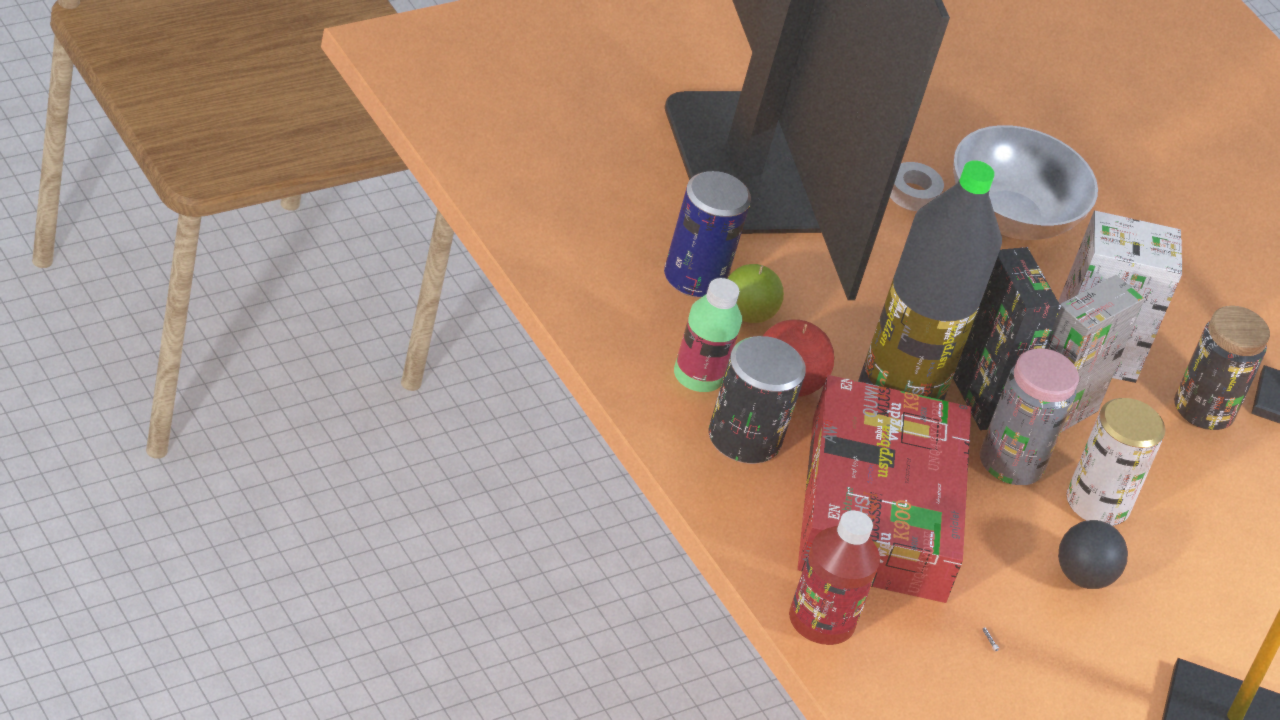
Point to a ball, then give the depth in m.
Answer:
[1093,554], 3.193 m

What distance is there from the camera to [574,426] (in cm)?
459.0

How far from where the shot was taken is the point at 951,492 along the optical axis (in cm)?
320.7

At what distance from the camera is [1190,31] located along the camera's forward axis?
392.3 centimetres

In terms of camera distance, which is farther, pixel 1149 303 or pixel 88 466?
pixel 88 466

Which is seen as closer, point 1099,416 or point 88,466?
point 1099,416

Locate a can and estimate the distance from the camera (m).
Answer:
(756,399), 3.203 m

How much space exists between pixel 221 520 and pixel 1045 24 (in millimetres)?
1262

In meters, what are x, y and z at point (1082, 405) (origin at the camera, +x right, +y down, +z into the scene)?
(0.447, 0.046, 3.381)

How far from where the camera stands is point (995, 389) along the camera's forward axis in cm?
332.7

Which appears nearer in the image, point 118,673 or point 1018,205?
point 1018,205

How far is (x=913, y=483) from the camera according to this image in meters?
3.21

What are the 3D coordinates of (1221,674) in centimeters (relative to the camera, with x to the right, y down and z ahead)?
(55.1, 29.8, 317.2)

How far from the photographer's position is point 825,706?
10.056 ft

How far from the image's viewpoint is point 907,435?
10.665 ft

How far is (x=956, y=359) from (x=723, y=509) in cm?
28.4

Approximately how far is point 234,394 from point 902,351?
1.47m

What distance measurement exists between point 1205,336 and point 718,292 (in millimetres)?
509

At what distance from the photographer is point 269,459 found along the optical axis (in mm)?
4433
